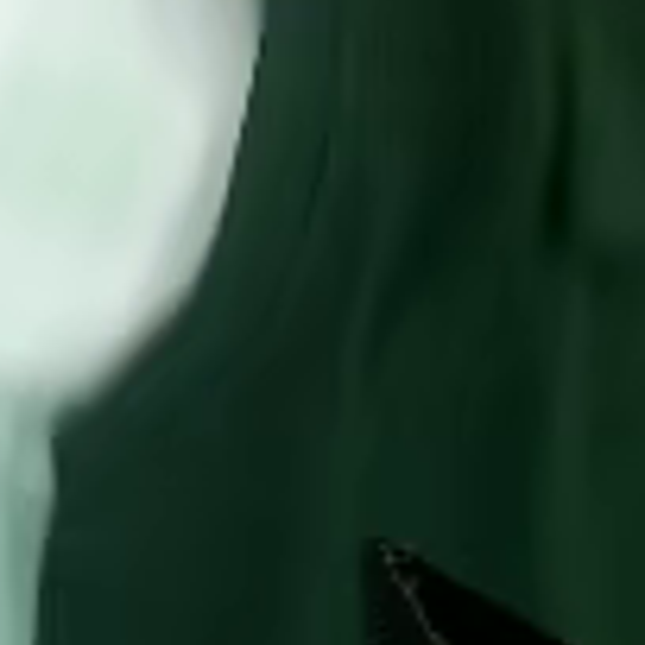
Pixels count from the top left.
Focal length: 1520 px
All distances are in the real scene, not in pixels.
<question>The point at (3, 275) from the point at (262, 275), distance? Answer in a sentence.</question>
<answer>They're about 6.5 centimetres apart.</answer>
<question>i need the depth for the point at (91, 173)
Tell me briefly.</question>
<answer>Close to 34.8 centimetres.</answer>
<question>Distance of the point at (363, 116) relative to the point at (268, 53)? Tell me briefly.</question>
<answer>Looks like 3.0 centimetres.</answer>
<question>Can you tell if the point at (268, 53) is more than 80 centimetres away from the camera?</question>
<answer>no</answer>
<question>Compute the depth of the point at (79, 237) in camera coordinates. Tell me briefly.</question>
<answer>Looks like 34.9 centimetres.</answer>
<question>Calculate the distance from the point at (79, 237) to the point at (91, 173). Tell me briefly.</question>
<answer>About 1.5 centimetres, straight-line.</answer>
